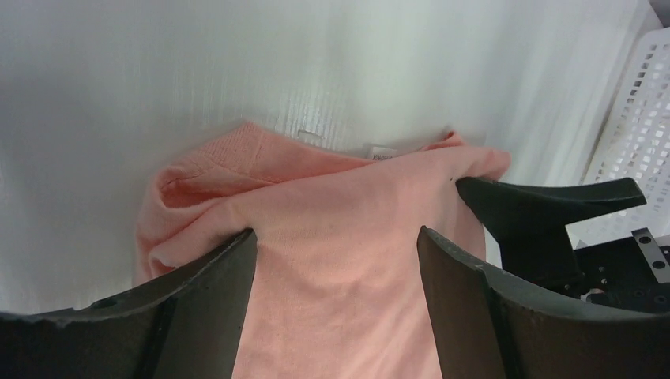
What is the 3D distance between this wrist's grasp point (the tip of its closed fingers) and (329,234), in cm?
1.6

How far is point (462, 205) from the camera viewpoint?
0.247 meters

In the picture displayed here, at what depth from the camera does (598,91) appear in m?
0.389

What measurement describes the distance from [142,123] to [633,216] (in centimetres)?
54.8

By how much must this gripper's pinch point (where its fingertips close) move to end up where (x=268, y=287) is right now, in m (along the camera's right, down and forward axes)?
(-0.031, 0.026, 0.008)

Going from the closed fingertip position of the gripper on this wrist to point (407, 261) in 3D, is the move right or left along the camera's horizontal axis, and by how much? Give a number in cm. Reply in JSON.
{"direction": "right", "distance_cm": 4.4}

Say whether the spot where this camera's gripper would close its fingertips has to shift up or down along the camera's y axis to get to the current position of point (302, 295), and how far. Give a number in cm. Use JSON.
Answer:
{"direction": "down", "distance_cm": 3.4}

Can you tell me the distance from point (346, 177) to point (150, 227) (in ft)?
0.279

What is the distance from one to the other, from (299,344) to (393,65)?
15.2 cm

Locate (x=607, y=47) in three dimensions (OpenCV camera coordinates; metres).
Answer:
(0.281, -0.151, 0.357)

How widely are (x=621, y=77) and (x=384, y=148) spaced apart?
1.368 ft

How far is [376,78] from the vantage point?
0.558 feet

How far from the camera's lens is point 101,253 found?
118 mm

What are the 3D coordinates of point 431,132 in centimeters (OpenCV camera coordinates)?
(5.7, -3.7, 21.5)

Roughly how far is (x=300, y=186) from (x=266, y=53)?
0.055 m

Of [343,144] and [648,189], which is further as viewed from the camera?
[648,189]

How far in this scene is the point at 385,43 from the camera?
166mm

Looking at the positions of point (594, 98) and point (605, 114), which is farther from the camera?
point (605, 114)

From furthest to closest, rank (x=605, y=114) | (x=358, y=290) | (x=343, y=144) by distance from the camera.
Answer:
1. (x=605, y=114)
2. (x=358, y=290)
3. (x=343, y=144)

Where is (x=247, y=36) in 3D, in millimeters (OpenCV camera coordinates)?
(-34, -56, 124)

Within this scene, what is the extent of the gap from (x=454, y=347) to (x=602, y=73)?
415 mm

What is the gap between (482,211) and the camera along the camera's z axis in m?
0.253

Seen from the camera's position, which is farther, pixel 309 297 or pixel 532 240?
pixel 532 240

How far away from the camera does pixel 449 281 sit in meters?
0.105

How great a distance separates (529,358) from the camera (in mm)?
62

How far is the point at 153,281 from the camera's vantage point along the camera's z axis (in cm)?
8.8

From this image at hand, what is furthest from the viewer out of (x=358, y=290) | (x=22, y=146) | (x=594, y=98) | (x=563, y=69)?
(x=594, y=98)
